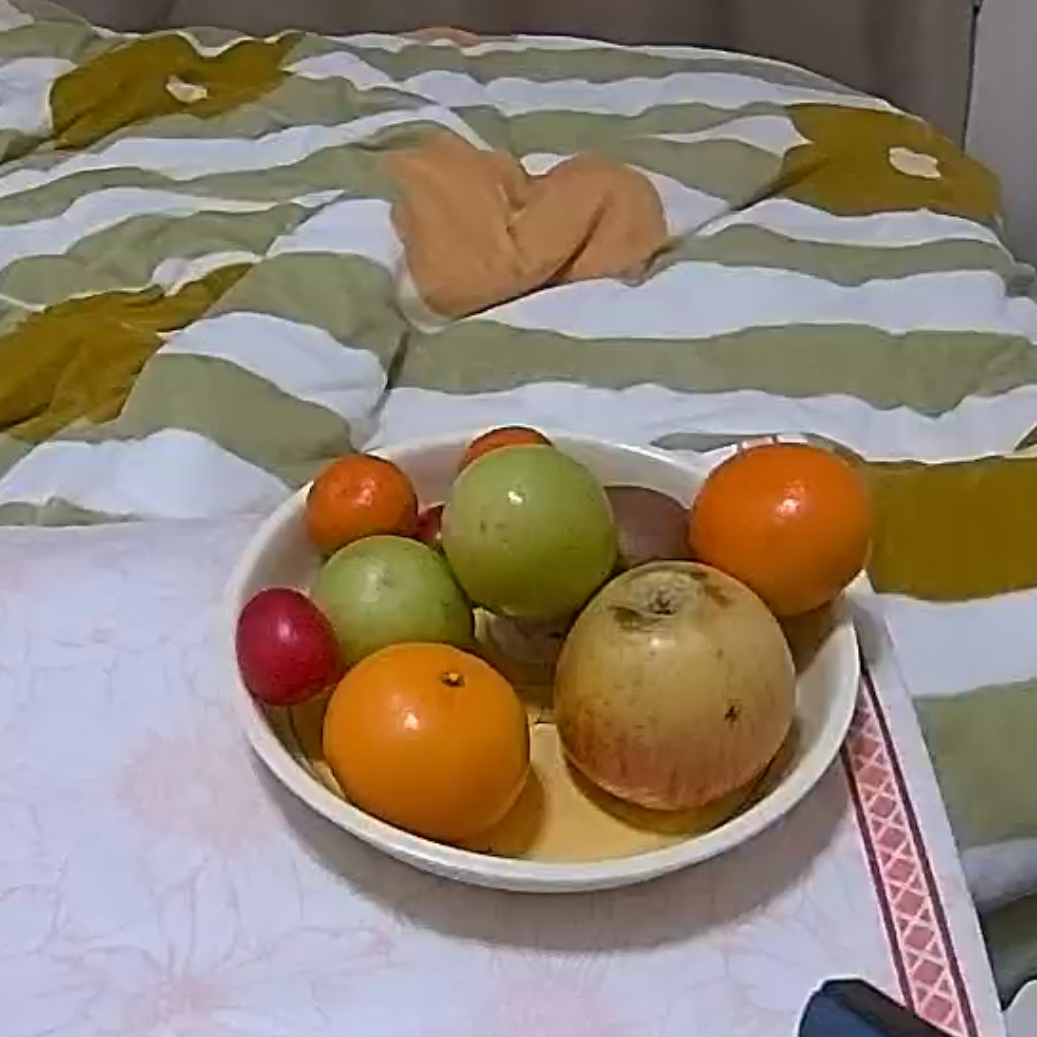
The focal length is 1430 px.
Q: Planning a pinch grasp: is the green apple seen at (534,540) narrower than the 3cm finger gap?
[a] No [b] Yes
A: a
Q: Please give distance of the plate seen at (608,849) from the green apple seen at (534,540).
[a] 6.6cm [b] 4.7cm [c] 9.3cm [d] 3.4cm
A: c
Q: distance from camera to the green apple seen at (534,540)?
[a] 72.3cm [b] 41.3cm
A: b
